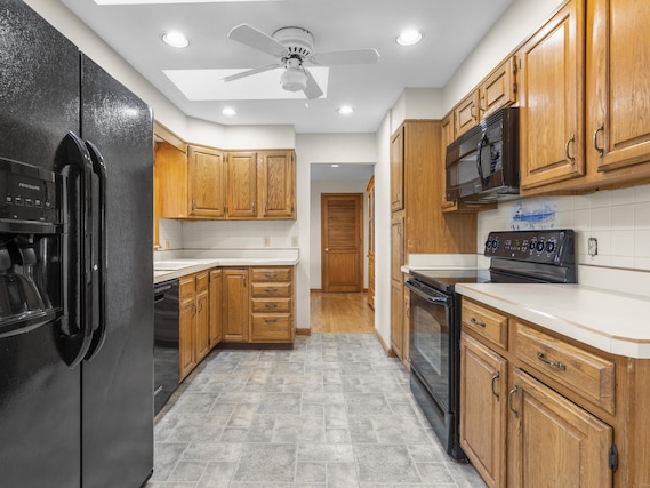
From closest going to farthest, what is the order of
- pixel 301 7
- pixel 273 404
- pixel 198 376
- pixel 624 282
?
pixel 624 282
pixel 301 7
pixel 273 404
pixel 198 376

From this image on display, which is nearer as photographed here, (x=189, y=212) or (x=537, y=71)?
(x=537, y=71)

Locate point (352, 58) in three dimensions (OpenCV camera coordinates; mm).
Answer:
(160, -1099, 2164)

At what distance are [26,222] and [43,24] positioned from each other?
0.56 metres

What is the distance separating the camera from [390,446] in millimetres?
1991

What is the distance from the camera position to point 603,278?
1.68m

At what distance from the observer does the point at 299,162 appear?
4.37 m

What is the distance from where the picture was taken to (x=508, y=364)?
1.39 m

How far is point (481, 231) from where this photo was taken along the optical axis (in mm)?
2899

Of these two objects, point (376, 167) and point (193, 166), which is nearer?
point (193, 166)

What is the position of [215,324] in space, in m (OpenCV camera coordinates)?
(-1.06, 0.77, 3.48)

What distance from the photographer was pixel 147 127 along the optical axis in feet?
5.23

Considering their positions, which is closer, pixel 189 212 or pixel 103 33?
pixel 103 33

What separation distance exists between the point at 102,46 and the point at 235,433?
8.31 feet

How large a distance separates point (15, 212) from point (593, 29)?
193 centimetres

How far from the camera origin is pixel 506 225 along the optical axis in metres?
2.51

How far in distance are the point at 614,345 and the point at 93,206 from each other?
4.72 ft

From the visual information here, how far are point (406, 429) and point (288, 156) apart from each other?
2926mm

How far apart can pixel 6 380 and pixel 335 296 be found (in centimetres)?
658

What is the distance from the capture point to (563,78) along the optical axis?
154 cm

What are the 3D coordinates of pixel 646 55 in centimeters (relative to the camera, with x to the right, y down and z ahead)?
(99, -58, 115)

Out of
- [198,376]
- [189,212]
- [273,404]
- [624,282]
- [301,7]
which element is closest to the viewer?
[624,282]

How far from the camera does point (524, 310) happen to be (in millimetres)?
1244
